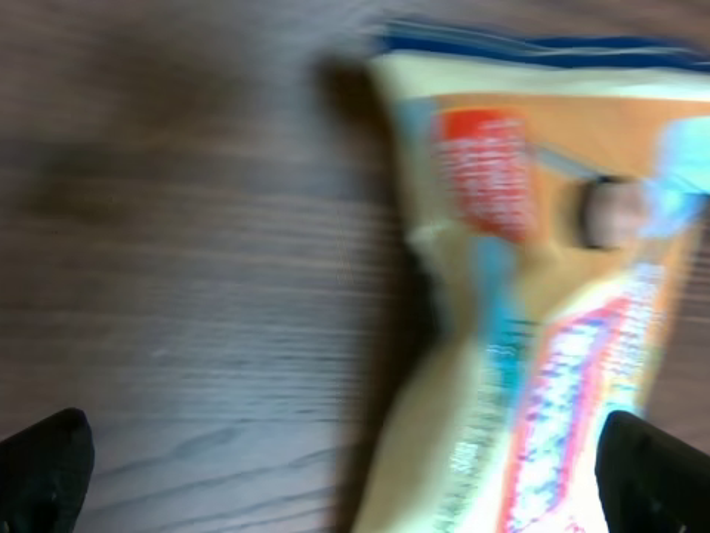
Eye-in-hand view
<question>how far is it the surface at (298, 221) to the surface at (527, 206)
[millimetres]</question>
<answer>Roughly 69 millimetres.</answer>
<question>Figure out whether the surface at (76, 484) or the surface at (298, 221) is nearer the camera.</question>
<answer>The surface at (76, 484).</answer>
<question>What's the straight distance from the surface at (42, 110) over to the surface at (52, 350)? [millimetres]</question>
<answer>Roughly 71 millimetres.</answer>
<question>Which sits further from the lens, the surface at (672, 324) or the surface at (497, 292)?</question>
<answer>The surface at (672, 324).</answer>
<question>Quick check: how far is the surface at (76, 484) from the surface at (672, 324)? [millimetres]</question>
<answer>Roughly 220 millimetres.</answer>
